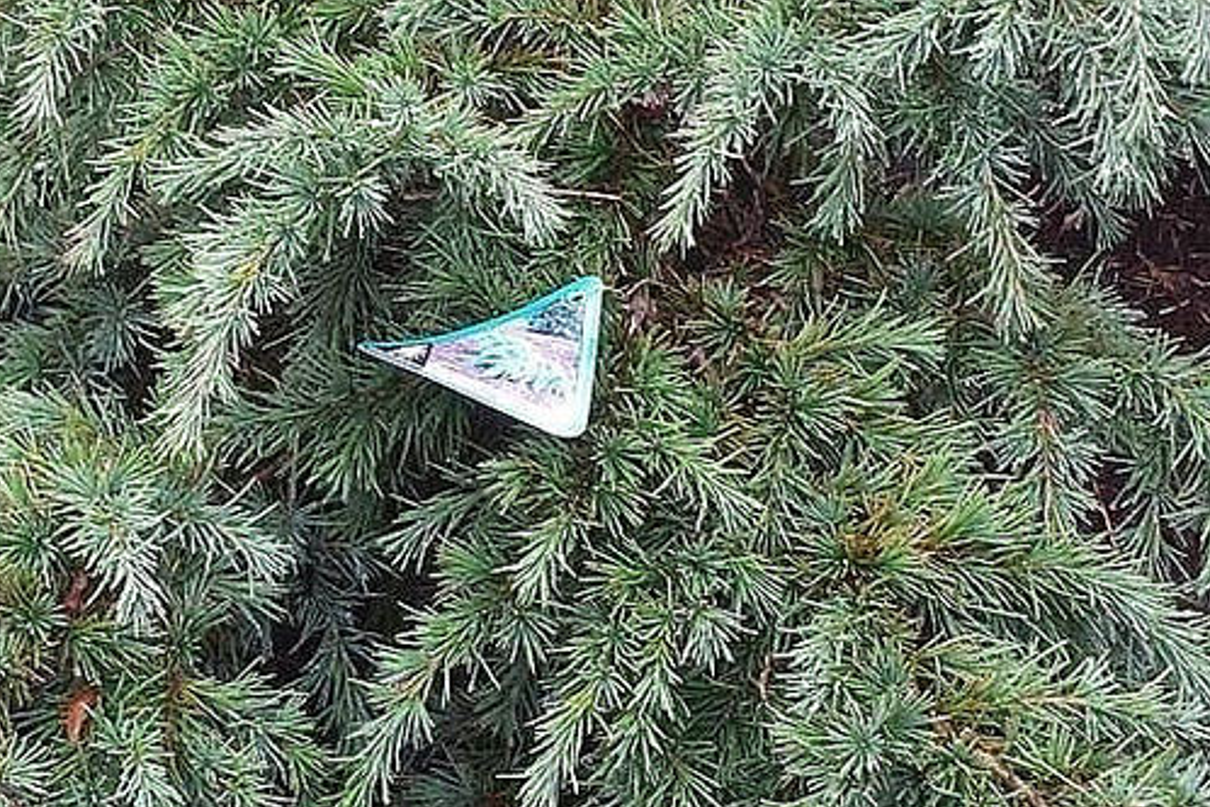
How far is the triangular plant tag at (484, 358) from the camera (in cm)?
160.6
